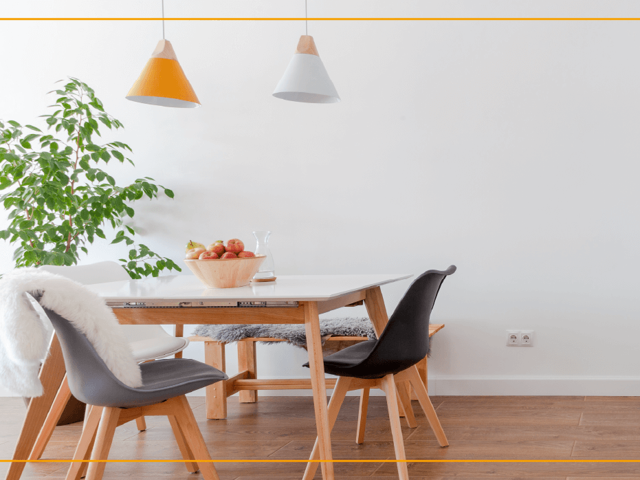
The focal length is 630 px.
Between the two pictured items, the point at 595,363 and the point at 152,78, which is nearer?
the point at 152,78

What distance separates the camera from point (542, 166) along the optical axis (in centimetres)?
312

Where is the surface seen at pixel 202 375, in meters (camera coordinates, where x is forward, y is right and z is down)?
(1.89, -0.34, 0.40)

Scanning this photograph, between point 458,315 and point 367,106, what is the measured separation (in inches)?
46.8

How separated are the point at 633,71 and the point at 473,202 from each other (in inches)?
39.4

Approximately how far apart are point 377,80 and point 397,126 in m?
0.26

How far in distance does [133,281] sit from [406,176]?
1452 millimetres

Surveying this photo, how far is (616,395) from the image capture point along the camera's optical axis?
10.0ft

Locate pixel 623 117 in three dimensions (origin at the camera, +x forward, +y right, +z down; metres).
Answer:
(3.03, 1.49, -0.60)

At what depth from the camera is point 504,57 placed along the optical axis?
10.4 ft

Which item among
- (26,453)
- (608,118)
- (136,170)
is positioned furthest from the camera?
(136,170)

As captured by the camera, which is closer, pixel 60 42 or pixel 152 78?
pixel 152 78

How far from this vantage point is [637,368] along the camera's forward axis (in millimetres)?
3044

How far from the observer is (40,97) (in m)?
3.73

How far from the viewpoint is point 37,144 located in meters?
3.66

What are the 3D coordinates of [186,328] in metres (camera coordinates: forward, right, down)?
(3.49, -0.72, 0.48)

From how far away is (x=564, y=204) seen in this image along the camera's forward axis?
310 cm

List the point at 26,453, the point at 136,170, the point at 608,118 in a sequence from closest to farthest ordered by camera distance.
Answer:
the point at 26,453, the point at 608,118, the point at 136,170

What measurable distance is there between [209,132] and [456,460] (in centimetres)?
216

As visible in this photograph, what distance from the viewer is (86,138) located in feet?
10.5

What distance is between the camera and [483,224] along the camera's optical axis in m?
3.20

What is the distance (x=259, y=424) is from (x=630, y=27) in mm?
2596

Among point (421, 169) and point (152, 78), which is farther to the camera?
point (421, 169)
